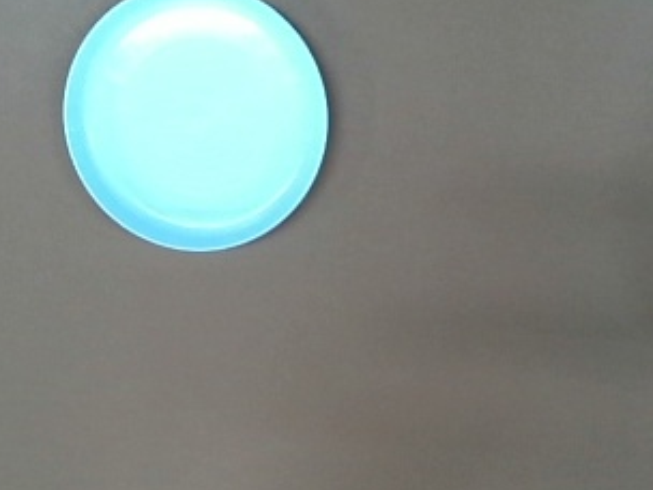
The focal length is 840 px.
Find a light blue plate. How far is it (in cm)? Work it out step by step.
Location: (196, 102)
Edges: (99, 20), (291, 211)
Apparent span = sqrt((291 - 99)^2 + (211 - 20)^2) = 271 px
Actual span ≈ 18.5 cm
Distance = focal length * actual span / apparent span = 840 * 18.5 / 271 = 57.3 cm
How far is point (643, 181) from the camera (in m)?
0.588
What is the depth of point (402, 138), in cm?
59.0
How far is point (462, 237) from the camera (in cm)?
60.5
